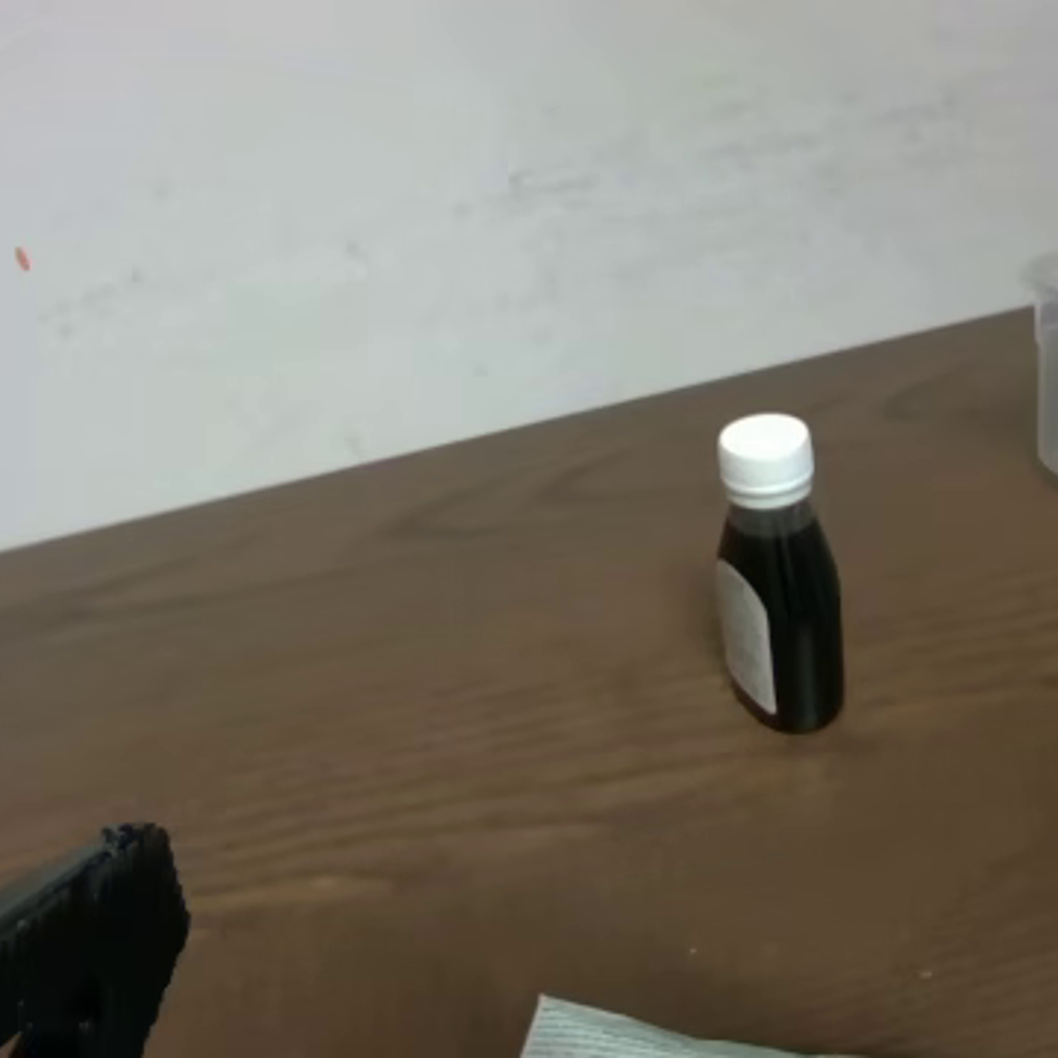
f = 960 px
### Would a 1.8 centimetres slot accommodate the bottle widthwise?
A: No B: Yes
A

### How far away from the viewer does the bottle sit?
A: 61.4 centimetres B: 31.3 centimetres
B

